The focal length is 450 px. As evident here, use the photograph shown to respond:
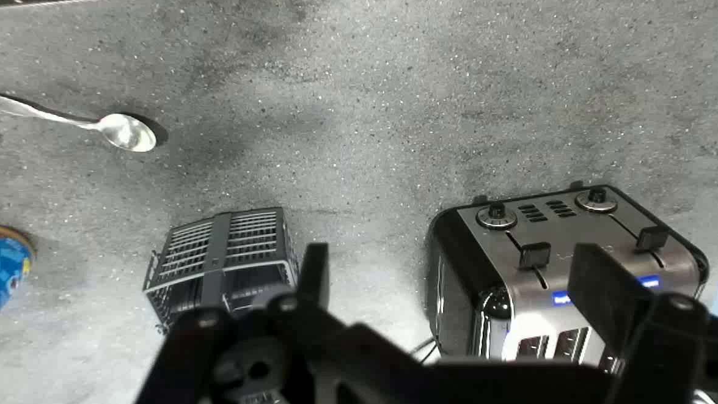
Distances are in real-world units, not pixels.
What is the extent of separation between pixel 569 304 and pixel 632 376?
43.6 centimetres

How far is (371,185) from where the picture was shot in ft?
1.881

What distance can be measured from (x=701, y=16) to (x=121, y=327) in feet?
2.764

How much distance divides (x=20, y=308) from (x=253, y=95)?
0.414 m

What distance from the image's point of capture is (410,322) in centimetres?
71.3

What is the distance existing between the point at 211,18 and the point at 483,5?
284 millimetres

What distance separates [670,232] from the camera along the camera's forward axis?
533 millimetres

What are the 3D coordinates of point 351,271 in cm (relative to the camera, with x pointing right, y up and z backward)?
(-1.0, -10.0, -63.8)

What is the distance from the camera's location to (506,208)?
0.583m

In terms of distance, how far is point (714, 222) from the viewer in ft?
2.417

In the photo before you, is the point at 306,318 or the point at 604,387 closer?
the point at 604,387

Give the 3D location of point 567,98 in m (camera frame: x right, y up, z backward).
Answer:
(0.261, 0.130, -0.560)

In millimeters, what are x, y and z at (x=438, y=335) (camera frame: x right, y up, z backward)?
(119, -200, -664)

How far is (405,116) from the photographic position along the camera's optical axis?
53.3cm

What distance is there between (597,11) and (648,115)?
0.586 ft

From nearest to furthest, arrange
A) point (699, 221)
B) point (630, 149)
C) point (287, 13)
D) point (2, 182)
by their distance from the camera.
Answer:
point (287, 13)
point (2, 182)
point (630, 149)
point (699, 221)

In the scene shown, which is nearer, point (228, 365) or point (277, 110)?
point (228, 365)

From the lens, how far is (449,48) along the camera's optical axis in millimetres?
501

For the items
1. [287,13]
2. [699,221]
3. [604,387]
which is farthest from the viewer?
[699,221]

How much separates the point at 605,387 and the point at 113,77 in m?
0.501

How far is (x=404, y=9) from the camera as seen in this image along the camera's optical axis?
1.548ft

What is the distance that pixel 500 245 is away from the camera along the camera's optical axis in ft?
1.728

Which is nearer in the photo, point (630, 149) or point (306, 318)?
point (306, 318)
